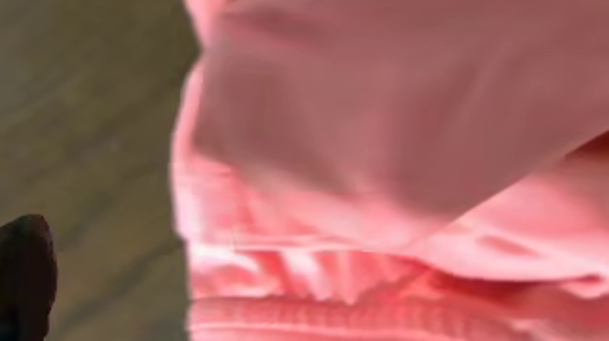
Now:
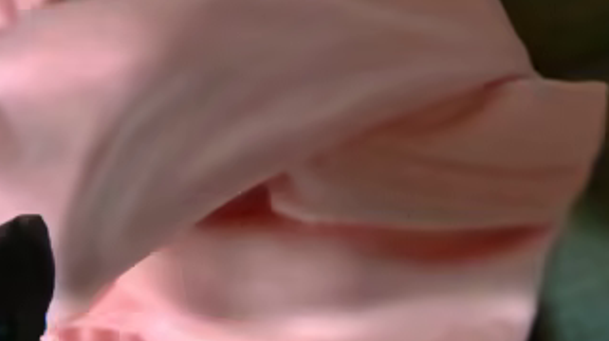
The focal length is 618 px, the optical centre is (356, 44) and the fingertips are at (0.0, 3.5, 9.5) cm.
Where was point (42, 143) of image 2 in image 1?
[395, 74]
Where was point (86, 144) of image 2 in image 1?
[446, 77]
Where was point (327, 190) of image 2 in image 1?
out of view
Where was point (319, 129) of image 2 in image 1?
out of view
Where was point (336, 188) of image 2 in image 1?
out of view
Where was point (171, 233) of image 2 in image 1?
[545, 160]
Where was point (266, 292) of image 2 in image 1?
out of view
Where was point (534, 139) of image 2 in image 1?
out of view
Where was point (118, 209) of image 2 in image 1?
[497, 135]
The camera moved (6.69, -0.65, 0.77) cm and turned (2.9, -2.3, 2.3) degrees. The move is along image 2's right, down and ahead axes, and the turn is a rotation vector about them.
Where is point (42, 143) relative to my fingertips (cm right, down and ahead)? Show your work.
In image 1: (395, 74)
Lens distortion: small
With the camera's turn undone = (395, 74) rotated by (-2.9, 2.3, -2.3) degrees = (422, 104)
Shift in x = 422 - 42 = 380 px
Pixels from centre = 422 - 356 = 66 px
Depth = (focal length * move right - pixels from centre * move ahead) / shift = (618 * 6.69 - 66 * 0.77) / 380 = (4134.42 - 50.82) / 380 = 4083.6 / 380 = 10.7 cm
Right of the camera = (x - centre x) * depth / focal length = (42 - 356) * 10.7 / 618 = -5.4 cm
Down from the camera = (y - centre y) * depth / focal length = (143 - 44) * 10.7 / 618 = 1.7 cm
Offset = (right, down, depth) - fingertips = (-5.4, 1.7, 10.7) - (0.0, 3.5, 9.5) = (-5.4, -1.8, 1.2) cm
Between the fingers? no
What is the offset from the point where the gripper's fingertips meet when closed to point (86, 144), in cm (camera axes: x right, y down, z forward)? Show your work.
In image 1: (446, 77)
Lens distortion: small
With the camera's turn undone = (446, 77) rotated by (-2.9, 2.3, -2.3) degrees = (474, 105)
Shift in x = 474 - 86 = 388 px
Pixels from centre = 474 - 356 = 118 px
Depth = (focal length * move right - pixels from centre * move ahead) / shift = (618 * 6.69 - 118 * 0.77) / 388 = (4134.42 - 90.86) / 388 = 4043.56 / 388 = 10.4 cm
Right of the camera = (x - centre x) * depth / focal length = (86 - 356) * 10.4 / 618 = -4.5 cm
Down from the camera = (y - centre y) * depth / focal length = (144 - 44) * 10.4 / 618 = 1.7 cm
Offset = (right, down, depth) - fingertips = (-4.5, 1.7, 10.4) - (0.0, 3.5, 9.5) = (-4.5, -1.8, 0.9) cm
Between the fingers? no
